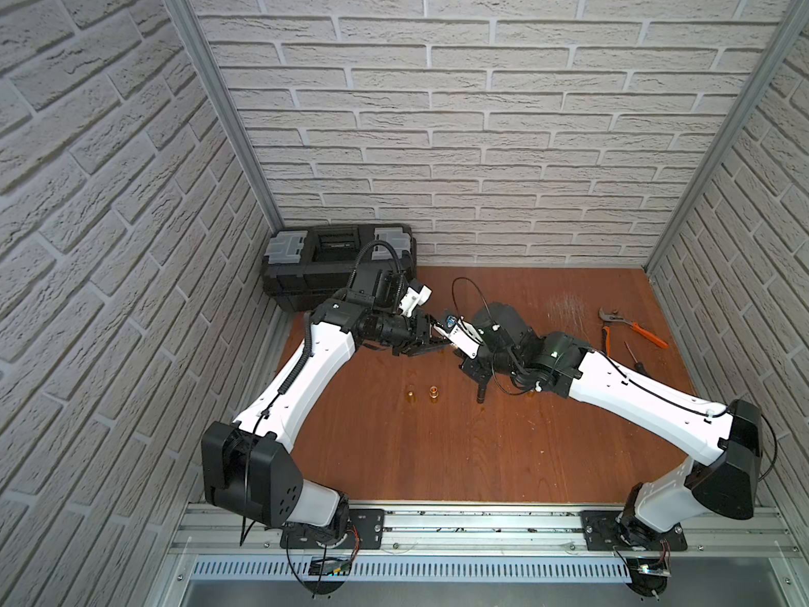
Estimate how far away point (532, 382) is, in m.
0.522
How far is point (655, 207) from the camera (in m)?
1.099
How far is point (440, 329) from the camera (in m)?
0.642
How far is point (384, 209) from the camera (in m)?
1.110
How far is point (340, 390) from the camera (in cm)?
95.6
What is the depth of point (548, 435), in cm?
88.5
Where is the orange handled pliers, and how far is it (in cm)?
(605, 318), 108.9 cm
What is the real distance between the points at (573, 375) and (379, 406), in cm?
58.2
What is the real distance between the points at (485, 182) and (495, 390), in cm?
57.0
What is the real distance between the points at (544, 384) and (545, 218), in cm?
74.6
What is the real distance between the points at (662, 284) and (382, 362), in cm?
92.7
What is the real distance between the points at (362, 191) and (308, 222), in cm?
21.6
